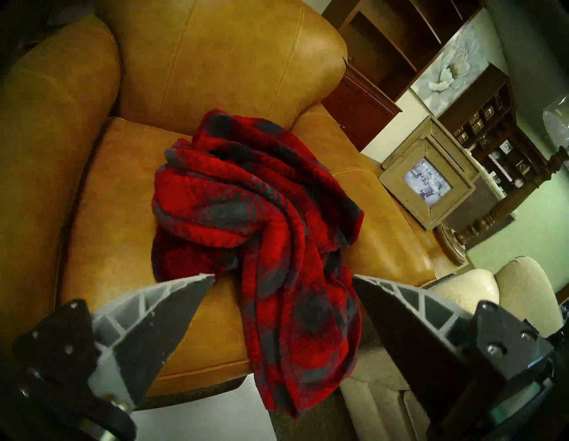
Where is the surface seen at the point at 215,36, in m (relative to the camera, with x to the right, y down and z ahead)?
(-0.164, -0.442, 0.456)

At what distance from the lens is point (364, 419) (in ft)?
2.173

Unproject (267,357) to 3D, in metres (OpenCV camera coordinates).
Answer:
(-0.025, 0.224, 0.332)

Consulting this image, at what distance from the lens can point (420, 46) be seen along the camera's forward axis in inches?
59.81

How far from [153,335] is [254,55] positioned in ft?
2.144

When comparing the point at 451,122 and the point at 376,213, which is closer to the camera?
the point at 376,213

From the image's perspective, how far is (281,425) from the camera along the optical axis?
0.658 meters

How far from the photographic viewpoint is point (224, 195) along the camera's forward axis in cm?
24.0

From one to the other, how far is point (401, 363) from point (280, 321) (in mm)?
277

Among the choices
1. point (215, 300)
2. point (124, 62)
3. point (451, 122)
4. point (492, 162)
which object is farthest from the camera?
point (492, 162)

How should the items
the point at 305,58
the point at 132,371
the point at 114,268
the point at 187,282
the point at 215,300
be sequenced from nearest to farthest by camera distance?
the point at 132,371, the point at 187,282, the point at 114,268, the point at 215,300, the point at 305,58

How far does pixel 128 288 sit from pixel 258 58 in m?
0.601

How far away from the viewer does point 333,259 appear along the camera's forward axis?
472mm

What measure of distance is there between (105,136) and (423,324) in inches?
22.28

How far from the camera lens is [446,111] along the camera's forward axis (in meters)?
2.399

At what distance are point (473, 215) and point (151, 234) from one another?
205.3 centimetres

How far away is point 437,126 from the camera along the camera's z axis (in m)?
0.869

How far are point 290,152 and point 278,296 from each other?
24.3 centimetres

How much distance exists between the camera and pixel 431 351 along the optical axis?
0.059m

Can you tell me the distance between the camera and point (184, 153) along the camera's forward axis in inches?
9.42

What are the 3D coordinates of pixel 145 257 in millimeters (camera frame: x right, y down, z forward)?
(-203, 57, 301)

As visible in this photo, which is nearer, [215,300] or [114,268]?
[114,268]

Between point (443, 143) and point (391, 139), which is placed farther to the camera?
point (391, 139)
